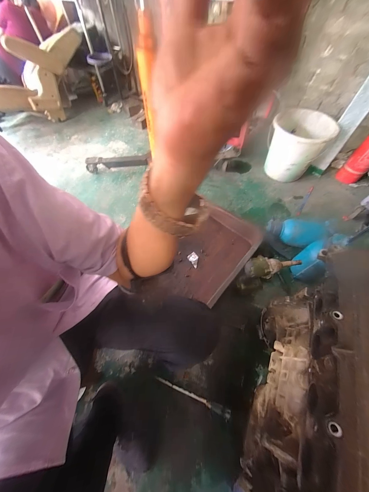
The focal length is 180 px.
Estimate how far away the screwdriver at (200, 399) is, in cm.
62.7
